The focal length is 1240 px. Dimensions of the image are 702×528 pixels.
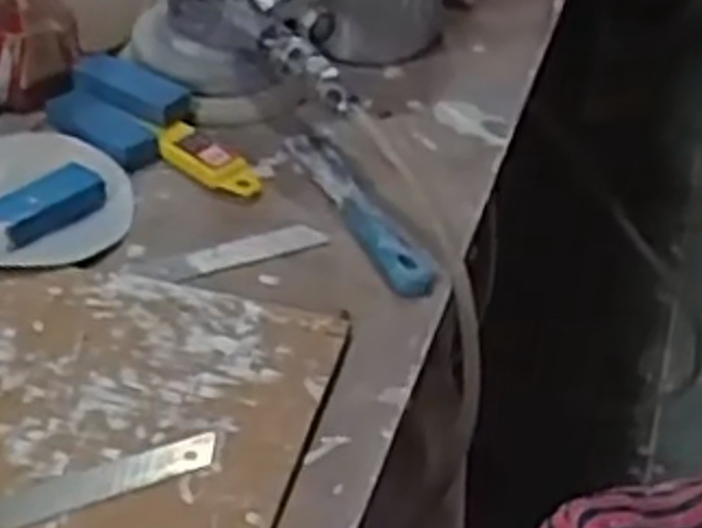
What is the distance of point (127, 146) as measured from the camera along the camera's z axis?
671 mm

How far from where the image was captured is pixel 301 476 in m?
0.513

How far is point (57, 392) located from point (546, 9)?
18.12 inches

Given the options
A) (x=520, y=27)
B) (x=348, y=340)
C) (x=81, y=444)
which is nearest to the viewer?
(x=81, y=444)

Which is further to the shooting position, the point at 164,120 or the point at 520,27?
the point at 520,27

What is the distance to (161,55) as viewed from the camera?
720mm

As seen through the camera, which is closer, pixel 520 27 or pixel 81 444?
pixel 81 444

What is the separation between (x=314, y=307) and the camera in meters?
0.588

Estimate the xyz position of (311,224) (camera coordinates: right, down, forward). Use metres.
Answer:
(-0.021, -0.020, 0.645)

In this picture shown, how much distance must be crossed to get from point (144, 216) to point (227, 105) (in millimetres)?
100

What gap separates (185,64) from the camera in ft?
2.342

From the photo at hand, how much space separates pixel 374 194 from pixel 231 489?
22.2 centimetres

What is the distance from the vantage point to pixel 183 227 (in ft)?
2.104

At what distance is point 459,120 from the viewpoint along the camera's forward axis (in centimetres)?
73.6

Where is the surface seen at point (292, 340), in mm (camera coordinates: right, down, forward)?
(-27, 35, 566)

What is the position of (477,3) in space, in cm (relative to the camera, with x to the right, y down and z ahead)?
(8.3, -17.4, 84.9)

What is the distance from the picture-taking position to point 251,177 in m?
0.666

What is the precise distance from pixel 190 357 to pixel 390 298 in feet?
0.345

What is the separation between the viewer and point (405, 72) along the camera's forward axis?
76.7 centimetres

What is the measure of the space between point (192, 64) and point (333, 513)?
315mm

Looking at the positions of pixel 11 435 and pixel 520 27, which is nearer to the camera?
pixel 11 435

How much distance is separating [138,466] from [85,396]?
0.048 meters

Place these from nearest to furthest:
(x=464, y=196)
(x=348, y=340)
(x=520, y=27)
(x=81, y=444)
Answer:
(x=81, y=444), (x=348, y=340), (x=464, y=196), (x=520, y=27)
